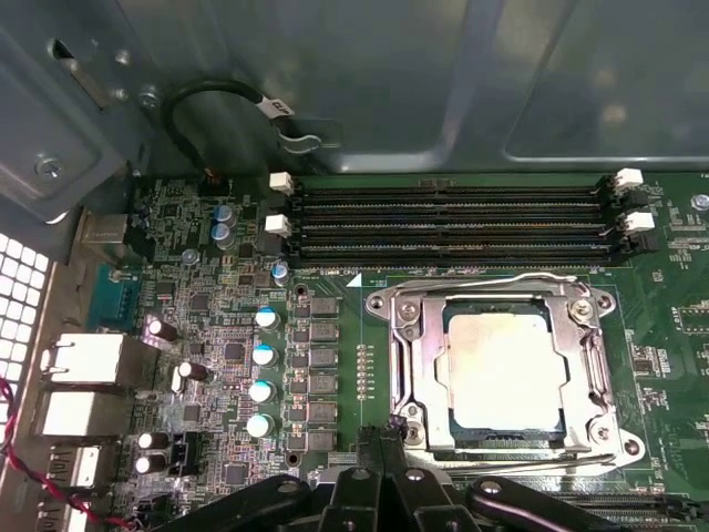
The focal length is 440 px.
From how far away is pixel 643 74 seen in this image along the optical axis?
0.15 meters

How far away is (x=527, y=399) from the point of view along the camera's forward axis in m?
0.16

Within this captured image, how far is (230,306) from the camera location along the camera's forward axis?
0.614ft

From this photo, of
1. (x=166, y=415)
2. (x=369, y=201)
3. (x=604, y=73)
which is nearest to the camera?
(x=604, y=73)

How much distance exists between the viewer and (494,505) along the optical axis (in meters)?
0.10

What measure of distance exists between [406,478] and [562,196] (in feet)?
0.48

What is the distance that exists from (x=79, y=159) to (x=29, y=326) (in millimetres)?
59

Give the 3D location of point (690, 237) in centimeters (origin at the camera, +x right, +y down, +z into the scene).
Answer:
(14.9, -1.5, 19.1)

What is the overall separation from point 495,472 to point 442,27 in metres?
0.15

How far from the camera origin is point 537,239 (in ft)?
0.62

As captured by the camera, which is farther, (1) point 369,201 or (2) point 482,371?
(1) point 369,201

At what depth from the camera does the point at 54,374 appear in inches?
5.87

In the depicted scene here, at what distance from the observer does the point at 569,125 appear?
17.7 centimetres

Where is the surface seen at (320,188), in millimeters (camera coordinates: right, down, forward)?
(-15, -38, 201)

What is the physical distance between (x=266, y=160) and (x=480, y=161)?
3.82 inches

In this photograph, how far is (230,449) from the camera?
0.551 feet

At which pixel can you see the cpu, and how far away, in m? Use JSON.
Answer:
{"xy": [504, 371], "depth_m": 0.167}

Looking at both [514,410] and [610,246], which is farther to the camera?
[610,246]
